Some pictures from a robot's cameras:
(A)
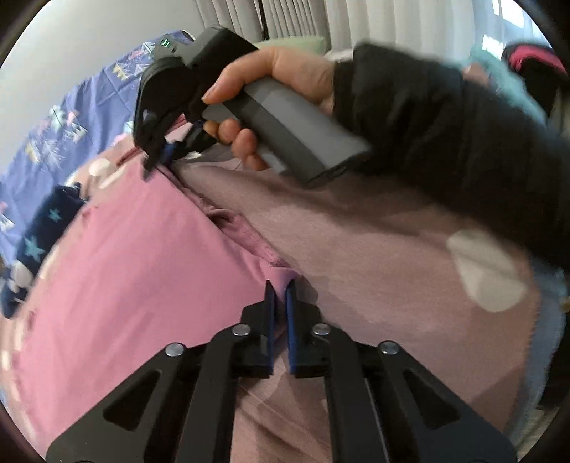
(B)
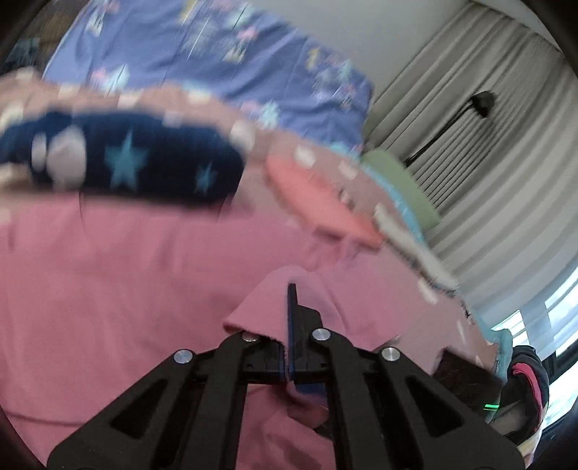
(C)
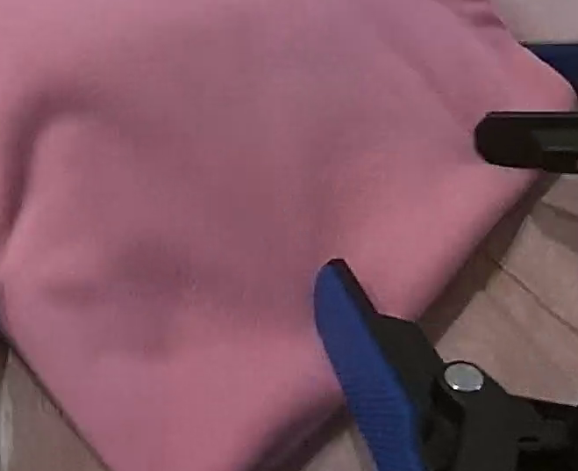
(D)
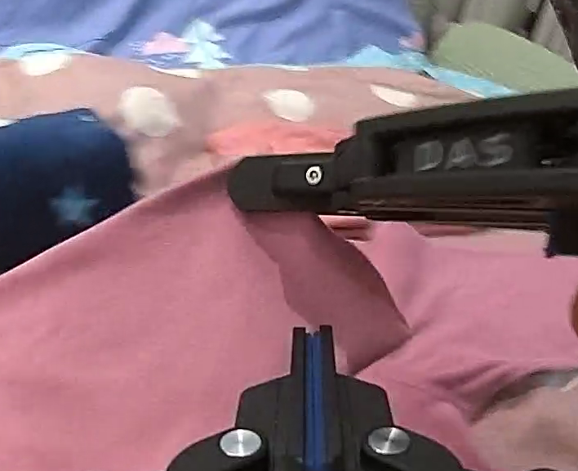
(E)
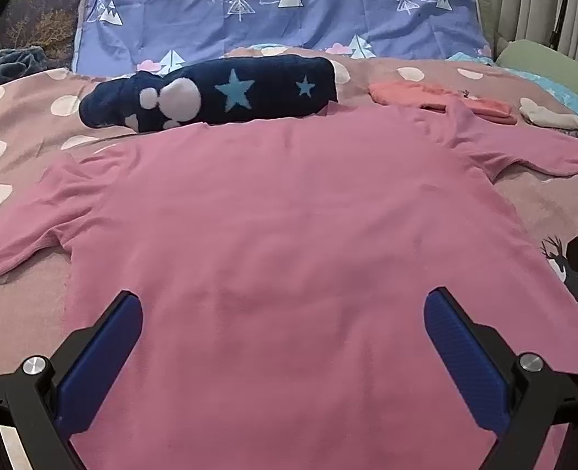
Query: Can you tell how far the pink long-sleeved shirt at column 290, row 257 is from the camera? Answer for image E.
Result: ~9.5 inches
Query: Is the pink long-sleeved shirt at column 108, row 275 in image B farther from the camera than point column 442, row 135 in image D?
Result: Yep
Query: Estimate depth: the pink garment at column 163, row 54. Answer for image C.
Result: ~4.9 inches
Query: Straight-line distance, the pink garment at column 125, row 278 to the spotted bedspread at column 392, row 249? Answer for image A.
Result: ~7.8 inches
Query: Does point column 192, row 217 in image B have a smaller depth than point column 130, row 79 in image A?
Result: Yep
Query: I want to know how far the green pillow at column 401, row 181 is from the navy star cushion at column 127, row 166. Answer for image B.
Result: ~45.1 inches
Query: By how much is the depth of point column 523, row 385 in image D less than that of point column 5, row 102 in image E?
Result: 7.6 inches
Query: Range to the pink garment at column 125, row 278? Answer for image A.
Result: ~5.6 inches
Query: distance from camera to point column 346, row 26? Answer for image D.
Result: ~40.6 inches
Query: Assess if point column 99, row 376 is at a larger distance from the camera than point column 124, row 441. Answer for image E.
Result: Nope
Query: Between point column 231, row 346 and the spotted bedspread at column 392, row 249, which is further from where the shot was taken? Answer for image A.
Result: The spotted bedspread at column 392, row 249
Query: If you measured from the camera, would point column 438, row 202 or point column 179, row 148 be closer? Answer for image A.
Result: Point column 438, row 202
